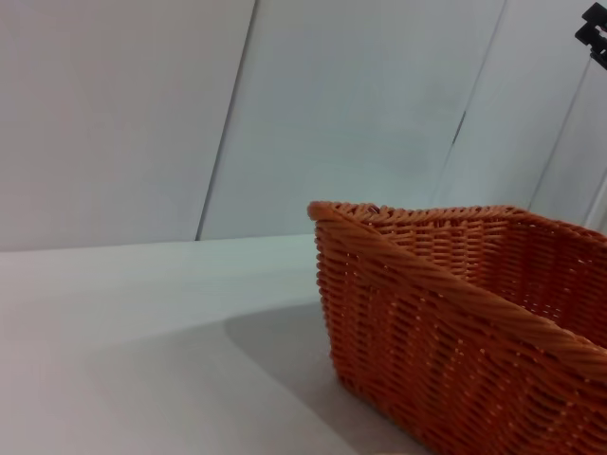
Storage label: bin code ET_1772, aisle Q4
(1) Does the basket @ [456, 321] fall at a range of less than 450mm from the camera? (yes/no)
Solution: yes
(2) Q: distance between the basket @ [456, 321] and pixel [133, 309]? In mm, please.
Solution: around 253mm
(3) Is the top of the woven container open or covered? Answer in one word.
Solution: Open
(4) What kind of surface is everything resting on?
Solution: It is resting on a smooth, plain white surface.
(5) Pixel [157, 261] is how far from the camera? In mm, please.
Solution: around 542mm
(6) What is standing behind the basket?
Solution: Tall, pale wall panels are standing behind the basket.
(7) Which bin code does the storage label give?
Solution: The storage label gives the bin code ET_1772.
